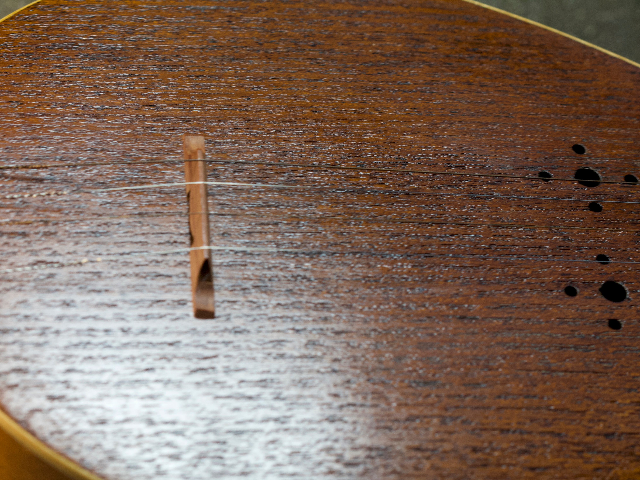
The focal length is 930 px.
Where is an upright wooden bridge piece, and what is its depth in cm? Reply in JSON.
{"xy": [198, 227], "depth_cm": 28.9}
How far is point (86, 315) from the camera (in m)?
0.275
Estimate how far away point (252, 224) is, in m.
0.299
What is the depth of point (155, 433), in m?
0.262
